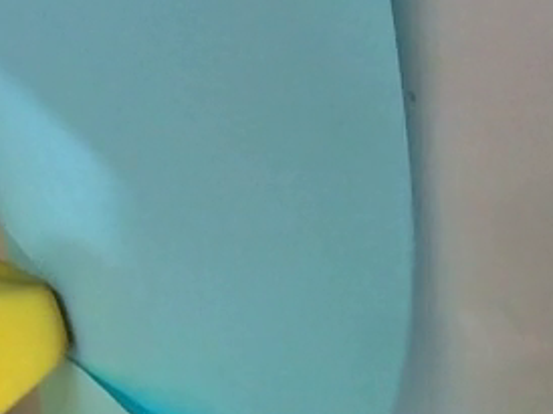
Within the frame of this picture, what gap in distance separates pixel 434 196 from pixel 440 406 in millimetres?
27

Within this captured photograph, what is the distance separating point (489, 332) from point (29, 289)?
0.287 feet

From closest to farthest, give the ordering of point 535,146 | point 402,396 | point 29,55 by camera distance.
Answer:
point 535,146 → point 402,396 → point 29,55

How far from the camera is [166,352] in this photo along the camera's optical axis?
133 millimetres

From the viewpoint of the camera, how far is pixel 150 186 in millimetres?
123

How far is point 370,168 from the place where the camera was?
9.7cm

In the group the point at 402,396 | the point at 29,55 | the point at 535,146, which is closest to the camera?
the point at 535,146

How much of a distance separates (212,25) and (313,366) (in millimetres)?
49

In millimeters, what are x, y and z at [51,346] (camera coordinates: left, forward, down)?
(43, 146, 27)

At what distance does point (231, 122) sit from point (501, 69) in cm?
3.8

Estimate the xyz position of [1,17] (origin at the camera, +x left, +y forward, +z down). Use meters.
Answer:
(0.048, 0.135, -0.033)

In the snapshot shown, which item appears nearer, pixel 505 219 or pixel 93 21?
pixel 505 219

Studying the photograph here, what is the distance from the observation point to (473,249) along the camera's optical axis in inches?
3.61

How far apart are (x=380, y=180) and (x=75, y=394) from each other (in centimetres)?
8.5

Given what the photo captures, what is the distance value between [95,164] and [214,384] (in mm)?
41

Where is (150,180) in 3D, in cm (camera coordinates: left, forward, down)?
(2.0, 12.3, -0.4)

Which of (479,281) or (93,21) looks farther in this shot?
(93,21)

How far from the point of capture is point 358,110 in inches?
3.76

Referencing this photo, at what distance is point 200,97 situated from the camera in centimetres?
11.1

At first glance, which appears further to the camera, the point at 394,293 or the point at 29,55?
the point at 29,55

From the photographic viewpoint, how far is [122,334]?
0.457 feet

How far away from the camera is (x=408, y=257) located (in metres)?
0.097

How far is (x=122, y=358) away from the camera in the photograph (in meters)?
0.141
